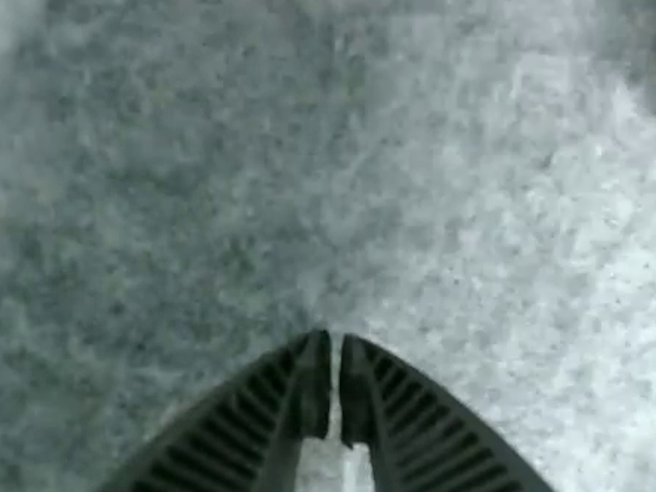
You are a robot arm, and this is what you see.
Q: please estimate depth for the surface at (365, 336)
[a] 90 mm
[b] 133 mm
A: b
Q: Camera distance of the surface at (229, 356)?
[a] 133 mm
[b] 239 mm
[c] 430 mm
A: a
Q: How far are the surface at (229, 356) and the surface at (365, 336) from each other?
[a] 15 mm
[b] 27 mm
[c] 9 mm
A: b
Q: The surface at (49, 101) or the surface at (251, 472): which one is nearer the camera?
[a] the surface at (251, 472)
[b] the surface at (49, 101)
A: a
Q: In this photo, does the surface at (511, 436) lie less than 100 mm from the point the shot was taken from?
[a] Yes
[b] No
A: b
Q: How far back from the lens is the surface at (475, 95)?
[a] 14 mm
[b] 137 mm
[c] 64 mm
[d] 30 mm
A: b
